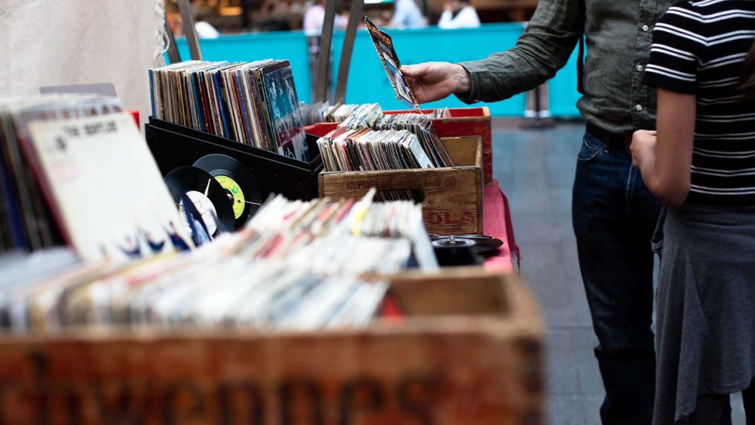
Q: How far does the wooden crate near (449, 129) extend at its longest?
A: 56 cm.
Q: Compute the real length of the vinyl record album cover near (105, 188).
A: 30 cm.
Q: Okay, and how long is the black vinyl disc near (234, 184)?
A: 19 cm.
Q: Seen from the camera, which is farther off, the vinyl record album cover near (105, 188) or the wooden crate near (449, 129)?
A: The wooden crate.
